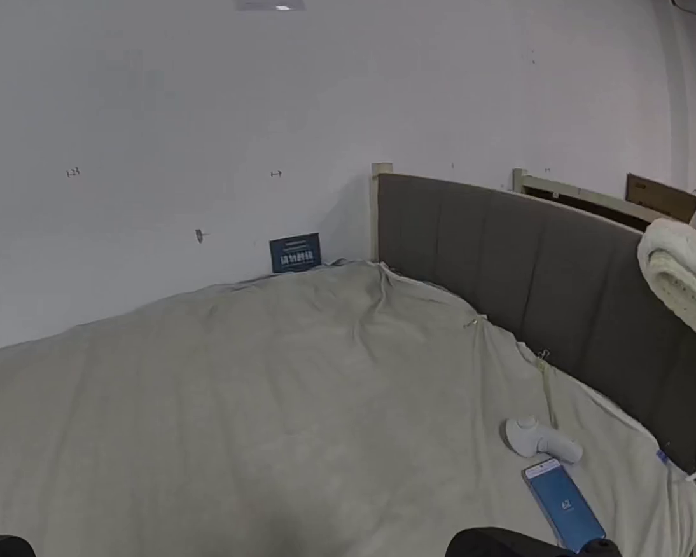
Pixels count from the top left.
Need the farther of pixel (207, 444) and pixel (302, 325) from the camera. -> pixel (302, 325)
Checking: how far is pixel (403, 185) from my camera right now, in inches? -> 42.3 inches
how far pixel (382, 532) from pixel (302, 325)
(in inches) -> 20.7 inches
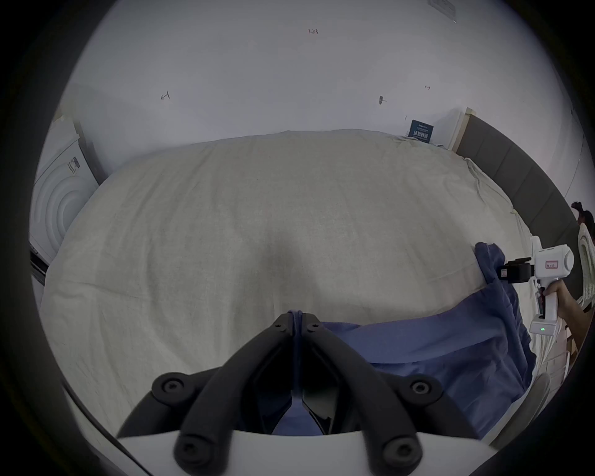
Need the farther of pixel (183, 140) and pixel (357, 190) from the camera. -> pixel (183, 140)
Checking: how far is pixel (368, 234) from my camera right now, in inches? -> 11.8 inches
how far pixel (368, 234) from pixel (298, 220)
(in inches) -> 5.1 inches
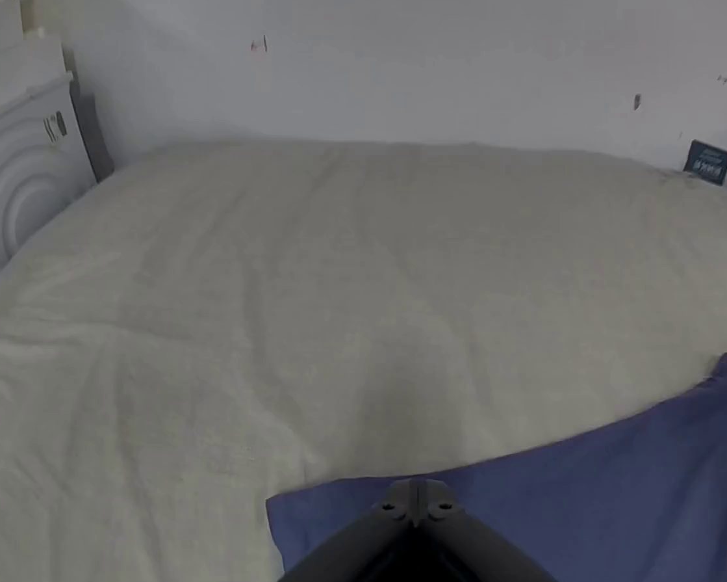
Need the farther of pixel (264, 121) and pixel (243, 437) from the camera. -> pixel (264, 121)
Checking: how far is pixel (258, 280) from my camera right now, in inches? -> 17.1 inches
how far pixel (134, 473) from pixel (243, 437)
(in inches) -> 4.3 inches
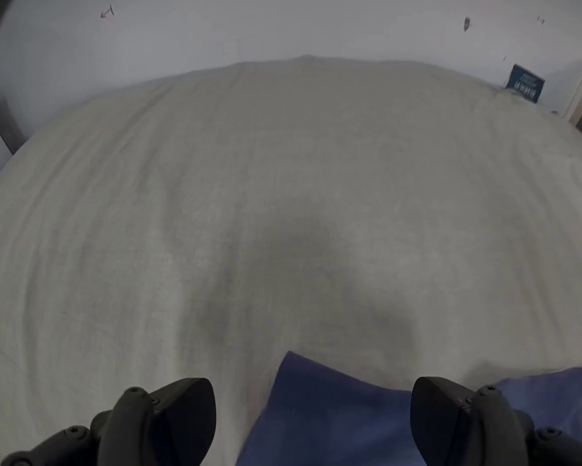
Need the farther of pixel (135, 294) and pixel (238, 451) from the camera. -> pixel (135, 294)
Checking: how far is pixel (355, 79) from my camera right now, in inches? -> 15.4 inches
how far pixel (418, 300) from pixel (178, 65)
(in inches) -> 31.5 inches
